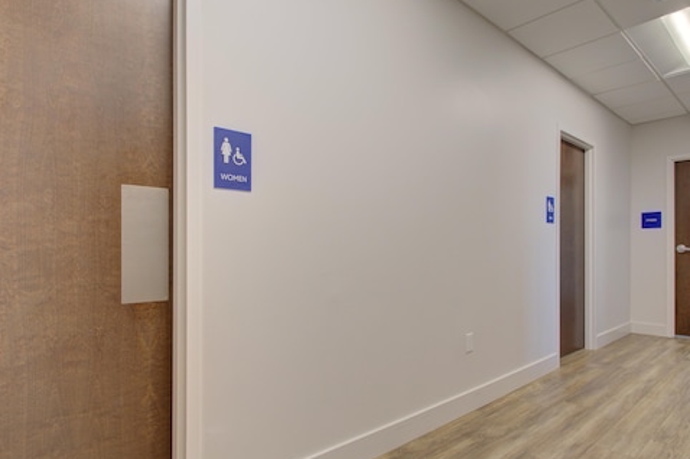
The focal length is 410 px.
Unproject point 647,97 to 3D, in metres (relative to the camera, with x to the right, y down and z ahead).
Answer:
(3.35, -1.45, 4.64)

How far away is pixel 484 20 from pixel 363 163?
1.75m

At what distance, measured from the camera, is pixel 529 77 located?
3552 millimetres

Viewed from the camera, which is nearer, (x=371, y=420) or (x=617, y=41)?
(x=371, y=420)

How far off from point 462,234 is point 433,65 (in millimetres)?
1091

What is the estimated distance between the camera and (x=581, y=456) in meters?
2.14

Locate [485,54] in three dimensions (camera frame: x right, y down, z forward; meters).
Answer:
(1.02, -1.27, 3.06)

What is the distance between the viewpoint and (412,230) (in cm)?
240

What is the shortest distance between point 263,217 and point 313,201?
284 millimetres

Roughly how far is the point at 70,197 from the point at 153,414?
2.75 ft

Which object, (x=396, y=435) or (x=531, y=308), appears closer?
(x=396, y=435)

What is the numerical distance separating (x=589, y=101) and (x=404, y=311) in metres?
3.76

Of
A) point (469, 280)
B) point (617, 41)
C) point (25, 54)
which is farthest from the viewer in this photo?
point (617, 41)

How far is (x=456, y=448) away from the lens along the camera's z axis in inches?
87.6

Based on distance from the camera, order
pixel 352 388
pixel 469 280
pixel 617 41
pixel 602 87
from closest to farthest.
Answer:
pixel 352 388
pixel 469 280
pixel 617 41
pixel 602 87

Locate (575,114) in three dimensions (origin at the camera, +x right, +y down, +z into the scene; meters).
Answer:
(2.36, -1.16, 4.27)

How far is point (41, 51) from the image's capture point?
4.42ft

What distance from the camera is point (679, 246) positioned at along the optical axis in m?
5.18

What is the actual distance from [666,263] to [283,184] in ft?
18.4

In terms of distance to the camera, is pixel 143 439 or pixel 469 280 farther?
pixel 469 280

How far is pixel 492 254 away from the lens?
3.03 m

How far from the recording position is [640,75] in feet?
13.4

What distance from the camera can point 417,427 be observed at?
2.34 meters
